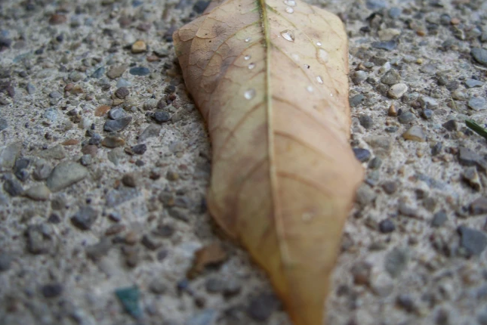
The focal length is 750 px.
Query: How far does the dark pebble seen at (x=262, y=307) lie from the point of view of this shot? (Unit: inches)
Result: 7 in
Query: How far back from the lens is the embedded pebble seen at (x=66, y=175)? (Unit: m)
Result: 0.20 m
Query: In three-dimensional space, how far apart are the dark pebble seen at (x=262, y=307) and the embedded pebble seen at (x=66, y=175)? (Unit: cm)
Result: 7 cm
